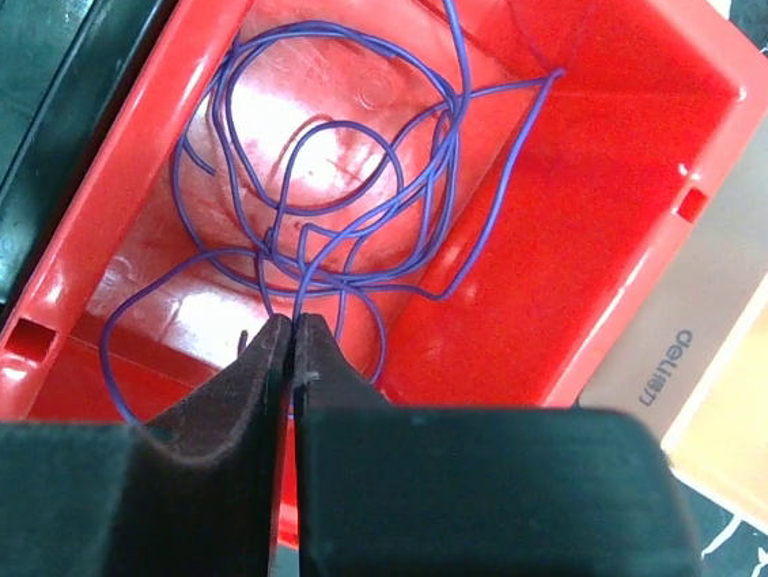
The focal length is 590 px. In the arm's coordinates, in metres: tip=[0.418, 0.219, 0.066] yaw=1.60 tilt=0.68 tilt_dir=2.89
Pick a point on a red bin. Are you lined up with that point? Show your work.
Red bin: pixel (579, 3)
Where the gripper would land if lowered vertically: (267, 282)
Error right in the picture ≈ 0.064 m
Error up in the picture ≈ 0.077 m
Picture right, in the arm's axes = (cos(yaw), sin(yaw)) = (cos(1.60), sin(1.60)) = (-0.029, 1.000)
Picture up, in the arm's axes = (-sin(yaw), cos(yaw)) = (-1.000, -0.029)
Move = error right * picture right + error up * picture up = 0.064 * (-0.029, 1.000) + 0.077 * (-1.000, -0.029) = (-0.079, 0.062) m
Target = tip + move = (0.418, 0.219) + (-0.079, 0.062) = (0.339, 0.281) m
Distance to move = sqrt((-0.079)^2 + 0.062^2) = 0.100 m
Lined up (within 0.02 m)? 0.100 >= 0.02, so no
